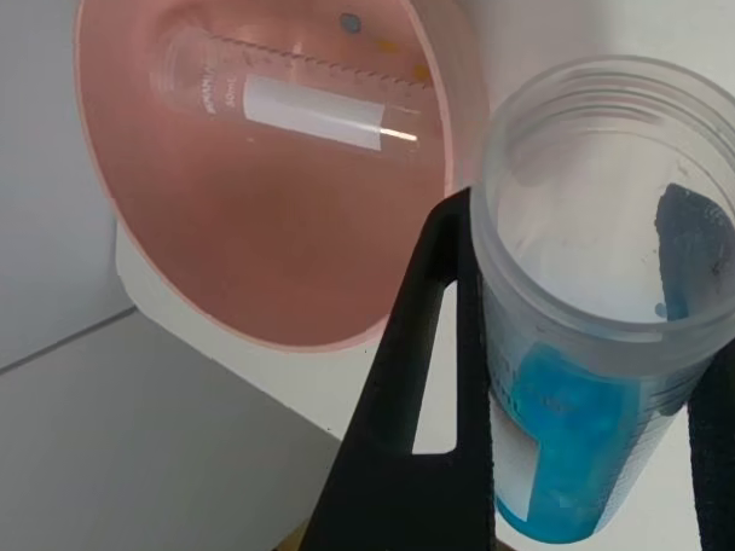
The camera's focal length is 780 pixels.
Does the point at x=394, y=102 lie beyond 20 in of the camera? No
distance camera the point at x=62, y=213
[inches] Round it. Looks like 16 in.
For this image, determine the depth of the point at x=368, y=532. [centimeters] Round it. Estimated at 7 cm.
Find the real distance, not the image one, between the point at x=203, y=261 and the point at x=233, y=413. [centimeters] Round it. Best guess: 35 cm.
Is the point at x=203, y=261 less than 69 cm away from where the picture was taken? Yes
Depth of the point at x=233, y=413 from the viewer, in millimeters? Roughly 626 mm.
